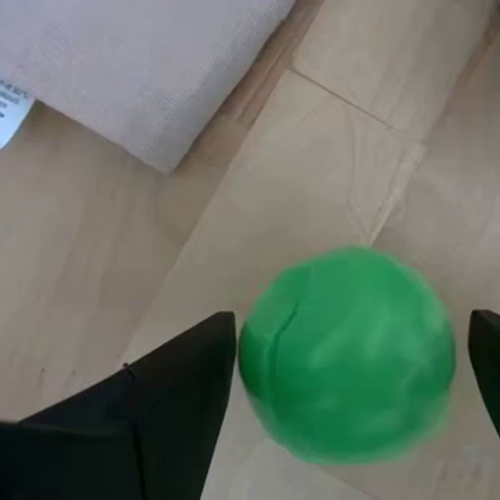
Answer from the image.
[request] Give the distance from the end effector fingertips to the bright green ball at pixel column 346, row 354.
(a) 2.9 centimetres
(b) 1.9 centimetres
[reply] (a) 2.9 centimetres
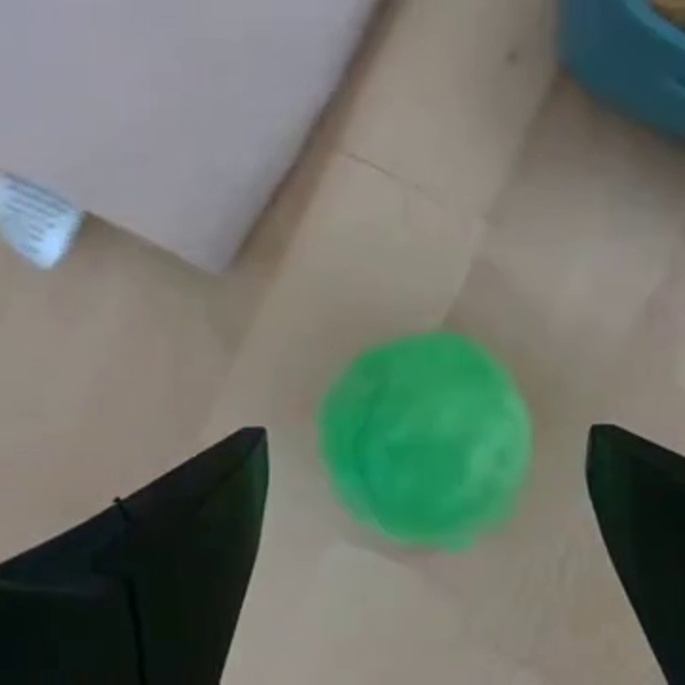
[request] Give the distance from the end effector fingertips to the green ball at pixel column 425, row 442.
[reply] 1.0 centimetres
